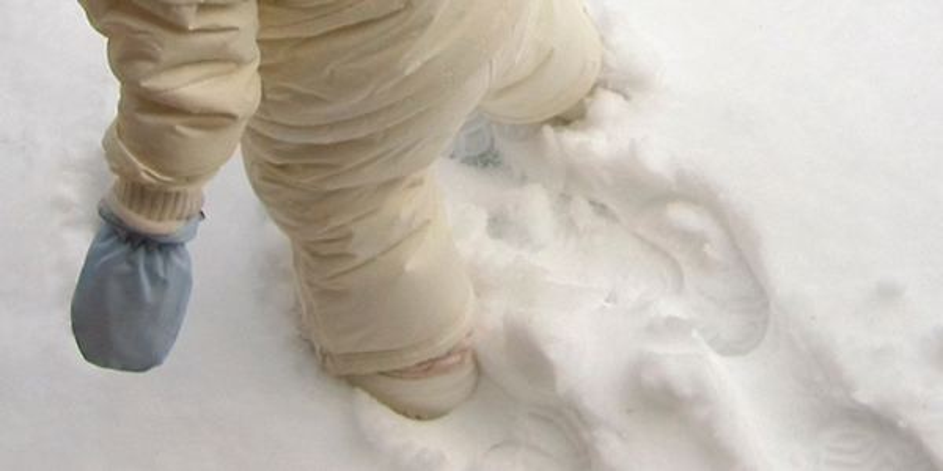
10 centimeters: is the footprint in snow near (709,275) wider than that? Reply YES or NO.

NO

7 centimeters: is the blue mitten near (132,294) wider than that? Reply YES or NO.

YES

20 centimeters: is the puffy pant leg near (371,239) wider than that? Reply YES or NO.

NO

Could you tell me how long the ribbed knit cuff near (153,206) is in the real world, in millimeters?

60 millimeters

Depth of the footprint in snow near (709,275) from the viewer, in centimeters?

149.6 centimeters

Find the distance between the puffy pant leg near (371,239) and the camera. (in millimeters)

1309 millimeters

